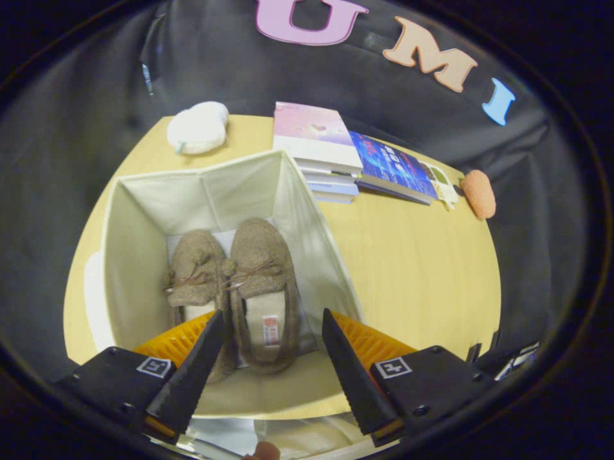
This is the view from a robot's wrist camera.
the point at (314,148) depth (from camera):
35.5 centimeters
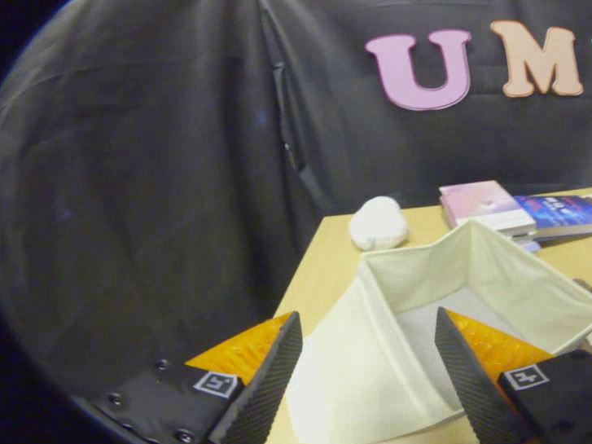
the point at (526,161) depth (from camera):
64.2 centimeters
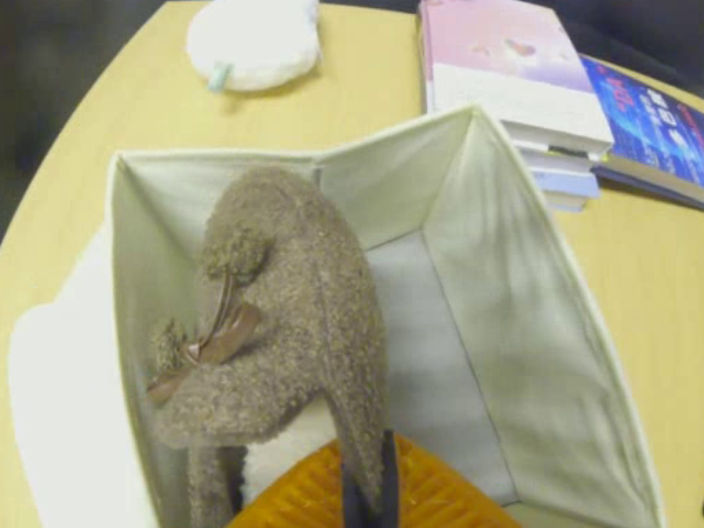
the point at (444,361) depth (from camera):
31.8 centimeters
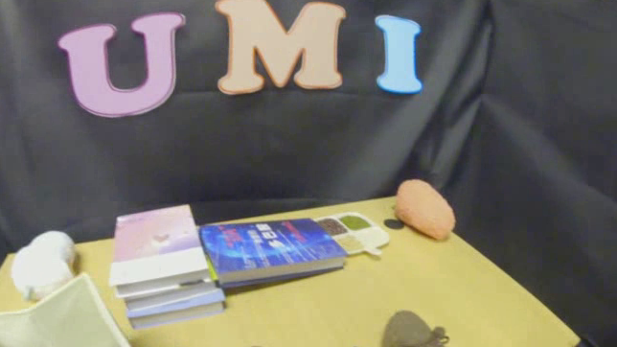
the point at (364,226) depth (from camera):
75.6 centimeters
